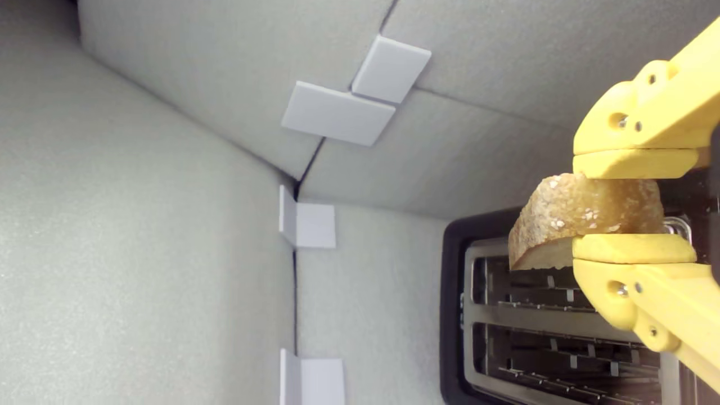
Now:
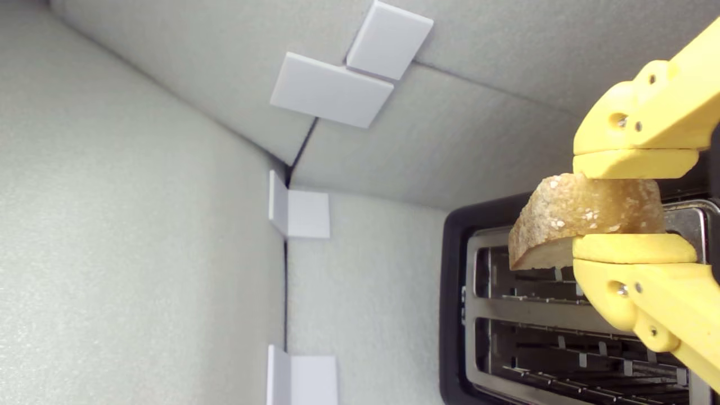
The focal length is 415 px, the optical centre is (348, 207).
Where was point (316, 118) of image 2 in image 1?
[323, 138]
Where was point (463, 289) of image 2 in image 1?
[462, 296]
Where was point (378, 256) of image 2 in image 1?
[382, 264]
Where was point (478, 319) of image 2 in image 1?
[475, 324]
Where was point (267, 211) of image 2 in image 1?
[277, 224]
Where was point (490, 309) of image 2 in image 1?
[486, 315]
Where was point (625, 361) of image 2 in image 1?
[612, 362]
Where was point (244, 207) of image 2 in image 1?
[257, 221]
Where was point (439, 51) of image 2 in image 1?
[437, 78]
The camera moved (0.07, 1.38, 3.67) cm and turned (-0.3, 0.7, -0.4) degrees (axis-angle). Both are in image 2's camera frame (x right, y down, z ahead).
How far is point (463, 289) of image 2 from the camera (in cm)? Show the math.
Same point in image 1: (462, 296)
Lens distortion: small
With the camera's turn undone = (462, 296) rotated by (0.3, -0.7, 0.4) degrees = (456, 294)
Parallax in x = 456 - 463 = -7 px, too small to triangulate
Estimated depth ≈ 49.7 cm
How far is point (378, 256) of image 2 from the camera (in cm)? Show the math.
Same point in image 1: (382, 264)
Lens distortion: small
With the camera's turn undone = (382, 264) rotated by (0.3, -0.7, 0.4) degrees = (376, 262)
Parallax in y = 262 - 256 = 6 px, too small to triangulate
Estimated depth ≈ 61.4 cm
